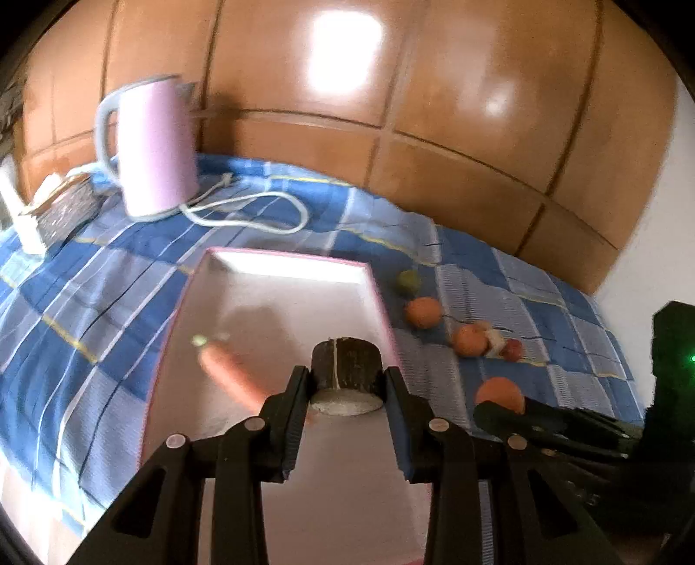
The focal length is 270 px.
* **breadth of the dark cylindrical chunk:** 2.8cm
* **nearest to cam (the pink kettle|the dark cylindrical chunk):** the dark cylindrical chunk
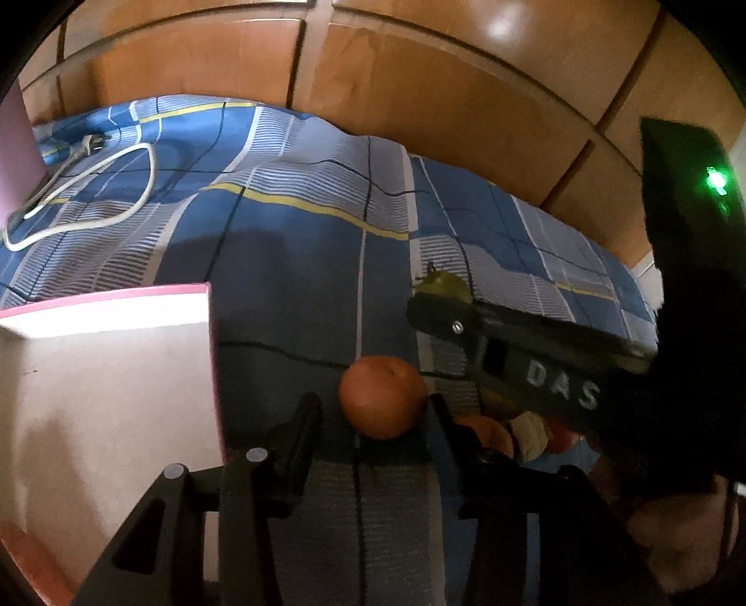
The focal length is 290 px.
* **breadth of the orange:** 3.7cm
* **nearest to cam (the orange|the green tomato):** the orange
